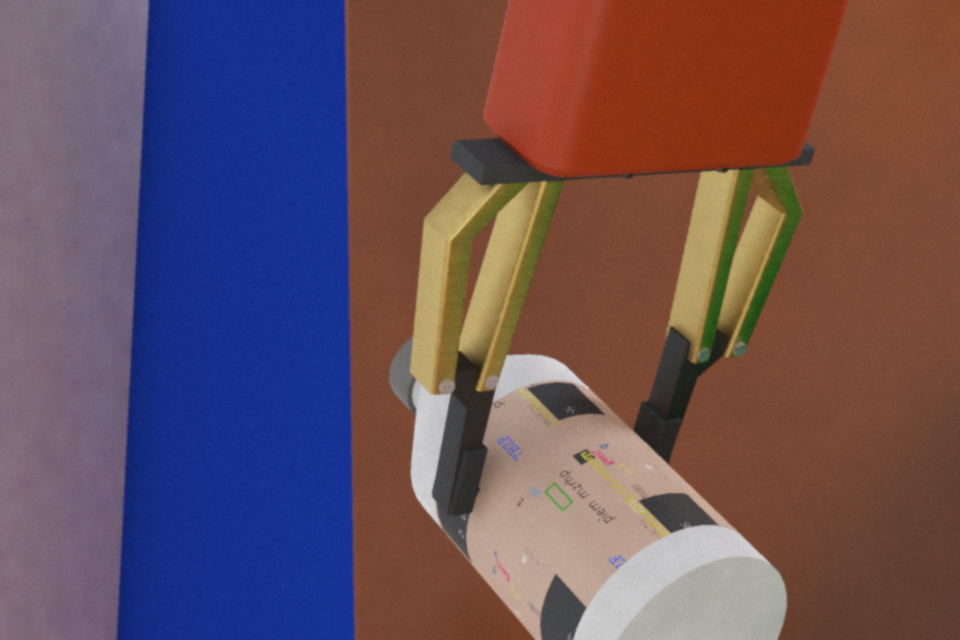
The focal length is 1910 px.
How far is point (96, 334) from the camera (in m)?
1.541
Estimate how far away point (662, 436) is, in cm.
60.7
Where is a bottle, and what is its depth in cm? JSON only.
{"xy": [590, 519], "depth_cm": 54.9}
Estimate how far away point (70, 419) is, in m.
1.437
